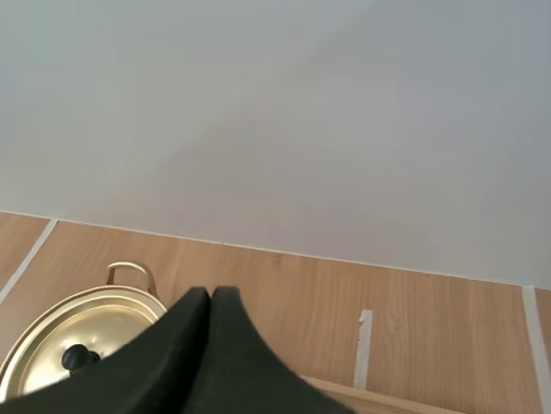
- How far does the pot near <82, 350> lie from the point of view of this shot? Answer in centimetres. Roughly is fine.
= 36
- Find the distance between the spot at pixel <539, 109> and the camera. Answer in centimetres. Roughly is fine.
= 31
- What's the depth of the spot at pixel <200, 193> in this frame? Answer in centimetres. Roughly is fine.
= 48
